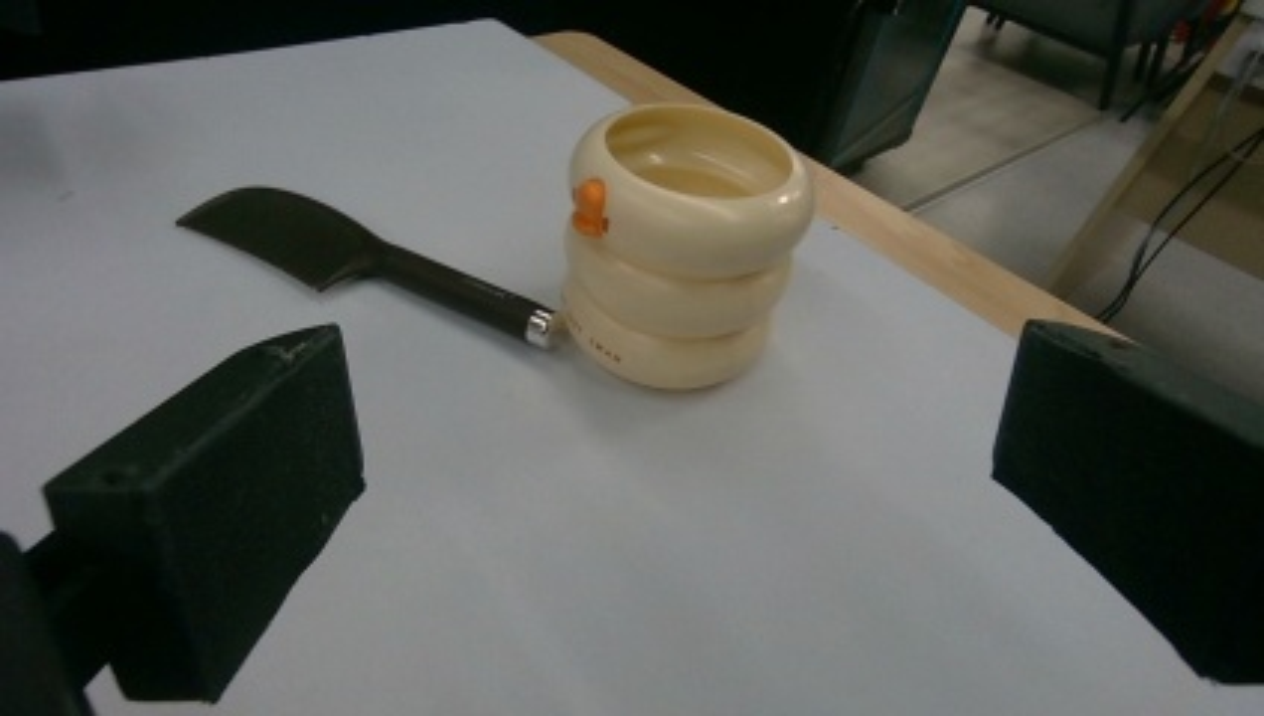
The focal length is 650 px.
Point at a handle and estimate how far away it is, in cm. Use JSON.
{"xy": [415, 272], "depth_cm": 31.8}
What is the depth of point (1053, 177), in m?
2.175
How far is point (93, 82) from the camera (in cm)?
43.1
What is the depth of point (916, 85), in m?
1.903
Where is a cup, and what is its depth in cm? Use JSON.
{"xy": [672, 222], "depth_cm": 23.3}
